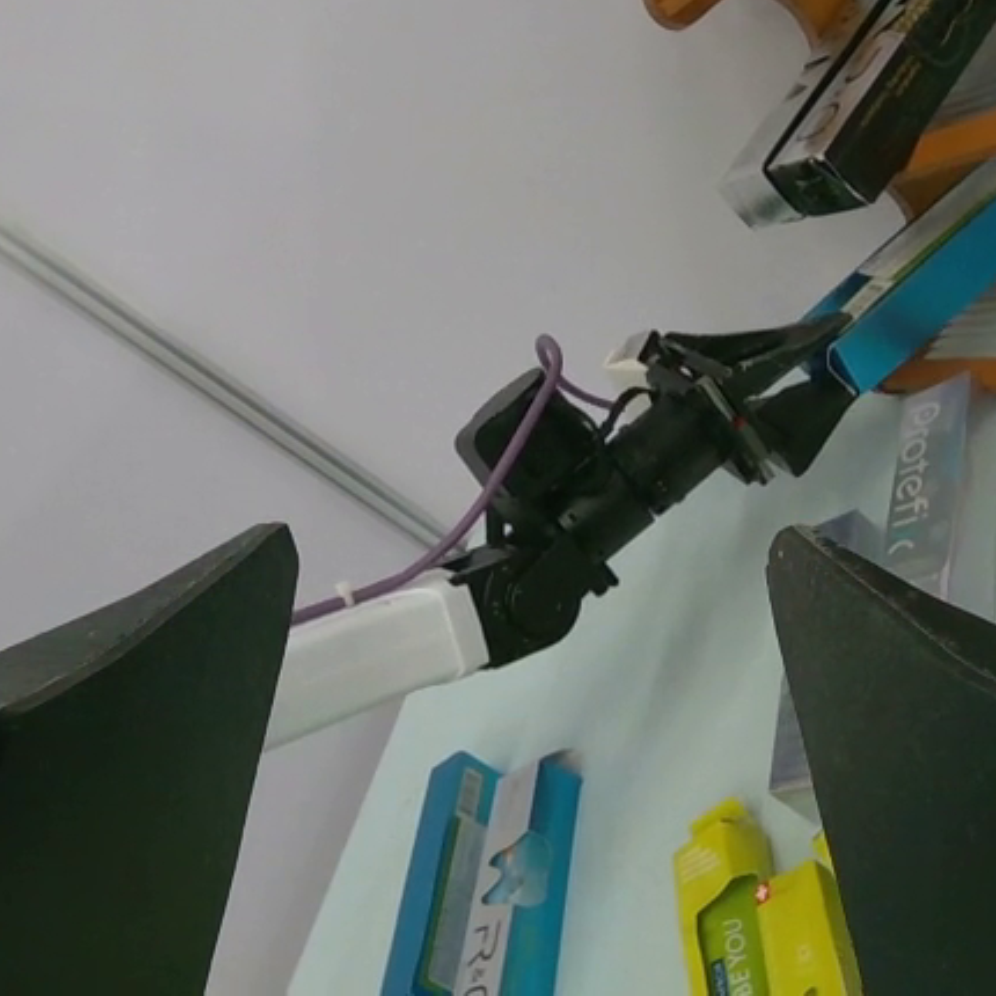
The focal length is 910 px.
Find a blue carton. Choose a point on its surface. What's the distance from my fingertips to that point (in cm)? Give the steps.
Where the fingertips would meet: at (529, 548), depth ~ 14.9 cm
Blue carton: at (929, 272), depth ~ 51.1 cm
Forward = object depth - fingertip depth = 51.1 - 14.9 = 36.2 cm
Right of the fingertips ~ 22.4 cm
Down from the fingertips ~ -11.5 cm
Total distance = sqrt(forward**2 + right**2 + down**2) = sqrt(36.2**2 + 22.4**2 + (-11.5)**2) = 44.1 cm
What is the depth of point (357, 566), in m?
1.099
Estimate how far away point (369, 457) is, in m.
1.103
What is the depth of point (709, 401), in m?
0.515
